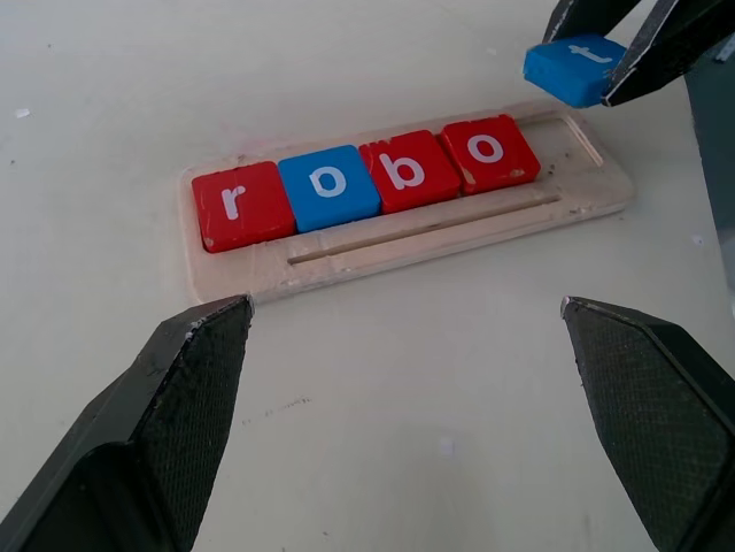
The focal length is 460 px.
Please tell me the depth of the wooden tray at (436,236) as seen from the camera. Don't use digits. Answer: six inches
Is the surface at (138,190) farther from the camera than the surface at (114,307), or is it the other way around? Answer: the surface at (138,190)
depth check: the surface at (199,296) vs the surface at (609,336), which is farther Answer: the surface at (199,296)
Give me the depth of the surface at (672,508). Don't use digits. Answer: three inches
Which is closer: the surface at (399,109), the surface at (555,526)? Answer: the surface at (555,526)
